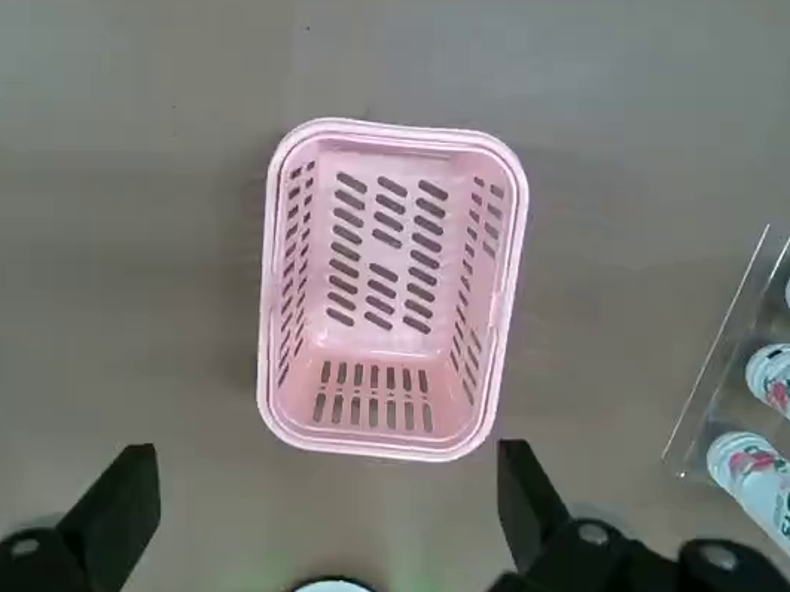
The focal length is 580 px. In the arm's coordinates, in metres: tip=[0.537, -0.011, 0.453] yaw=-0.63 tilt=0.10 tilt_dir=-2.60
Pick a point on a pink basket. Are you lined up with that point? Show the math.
Pink basket: pixel (395, 225)
Going straight down, the gripper lands at: (375, 205)
Gap right in the image ≈ 0.020 m
Gap up in the image ≈ -0.020 m
Image right, in the arm's axes = (cos(yaw), sin(yaw)) = (cos(-0.63), sin(-0.63)) = (0.808, -0.589)
Image up, in the arm's axes = (-sin(yaw), cos(yaw)) = (0.589, 0.808)
Move = gap right * image right + gap up * image up = 0.020 * (0.808, -0.589) + (-0.020) * (0.589, 0.808) = (0.004, -0.028) m
Target = tip + move = (0.537, -0.011) + (0.004, -0.028) = (0.541, -0.039) m
Length of the move = sqrt(0.004^2 + (-0.028)^2) = 0.028 m
Lined up (within 0.02 m)? 0.028 >= 0.02, so no
